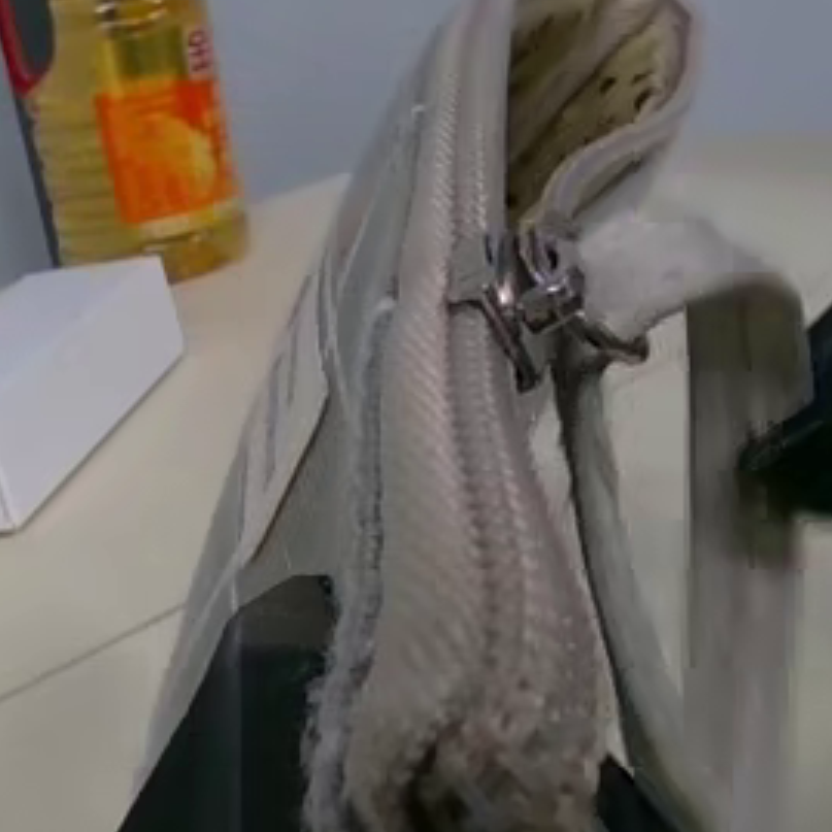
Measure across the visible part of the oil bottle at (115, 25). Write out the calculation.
Actual span ≈ 9.8 cm
Opposite edges: (3, 47), (204, 9)
Span in the image = √((204 - 3)² + (47 - 9)²) = 205 px
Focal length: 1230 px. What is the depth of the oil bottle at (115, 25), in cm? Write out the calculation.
Depth = focal length × actual span / span in the image = 1230 × 9.8 / 205 = 58.8 cm
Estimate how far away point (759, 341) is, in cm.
10.3
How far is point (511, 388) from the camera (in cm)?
7.8
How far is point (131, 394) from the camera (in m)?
0.452
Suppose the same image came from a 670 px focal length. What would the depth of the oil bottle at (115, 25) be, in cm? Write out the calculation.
Depth = focal length × actual span / span in the image = 670 × 9.8 / 205 = 32.0 cm
